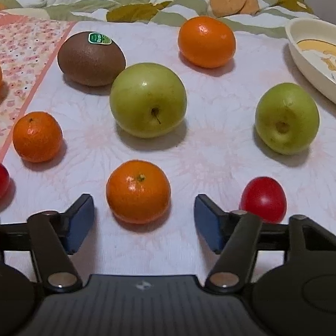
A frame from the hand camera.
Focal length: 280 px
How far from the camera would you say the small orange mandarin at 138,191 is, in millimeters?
146 mm.

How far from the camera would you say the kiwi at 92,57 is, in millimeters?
220 mm.

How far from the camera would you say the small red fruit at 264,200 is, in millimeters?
149 mm.

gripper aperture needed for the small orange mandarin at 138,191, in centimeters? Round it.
4 cm.

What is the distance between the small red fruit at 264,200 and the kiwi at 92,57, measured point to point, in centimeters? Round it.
17 cm.

